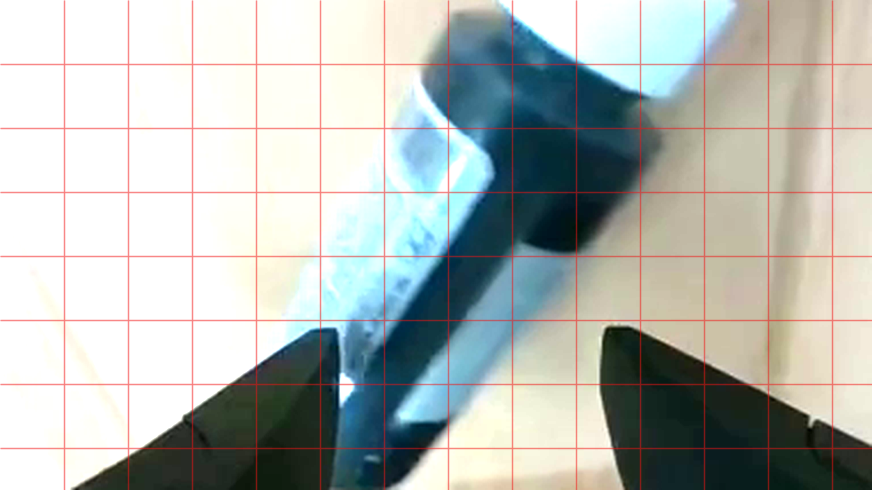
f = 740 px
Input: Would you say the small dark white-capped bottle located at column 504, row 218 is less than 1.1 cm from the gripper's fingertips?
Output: Nope
